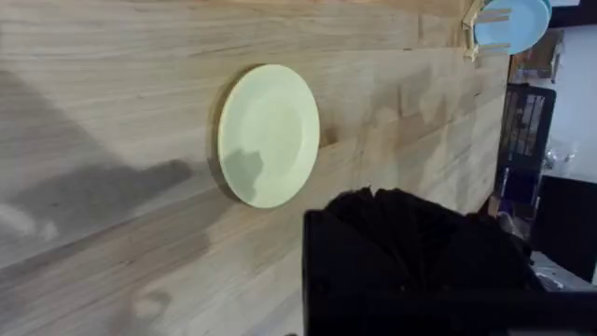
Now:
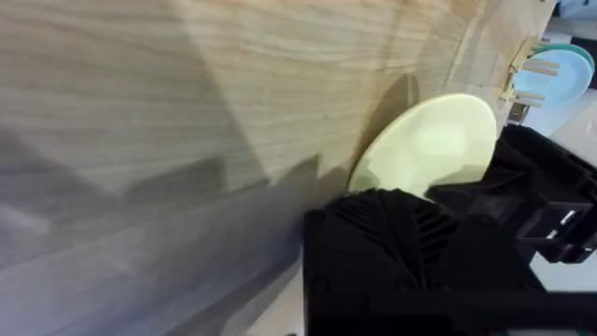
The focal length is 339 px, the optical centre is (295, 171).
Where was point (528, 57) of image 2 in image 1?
[481, 9]
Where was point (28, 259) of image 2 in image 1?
out of view
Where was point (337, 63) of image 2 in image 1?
[129, 56]
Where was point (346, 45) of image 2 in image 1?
[133, 42]
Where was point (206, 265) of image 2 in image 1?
[45, 212]
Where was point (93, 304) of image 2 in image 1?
out of view
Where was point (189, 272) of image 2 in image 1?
[27, 215]
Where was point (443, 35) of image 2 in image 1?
[288, 14]
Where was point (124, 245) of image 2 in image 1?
out of view
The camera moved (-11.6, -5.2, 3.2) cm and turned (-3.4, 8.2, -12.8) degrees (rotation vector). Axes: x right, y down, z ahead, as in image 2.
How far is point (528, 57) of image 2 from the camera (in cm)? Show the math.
In image 1: (481, 9)
Lens distortion: small
Without the rotation = (481, 9) rotated by (3.4, -8.2, 12.8) degrees = (457, 35)
Shift in x = 457 - 528 = -71 px
Pixels from centre = 457 - 295 = 162 px
Depth = (focal length × move right - pixels from centre × move ahead) / shift = (339 × (-11.6) - 162 × 3.2) / (-71) = (-3932.4 - 518.4) / (-71) = -4450.8 / (-71) = 62.7 cm
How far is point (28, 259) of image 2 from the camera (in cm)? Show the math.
In image 1: out of view, so can't triangulate
Depth by eye ≈ 6.9 cm
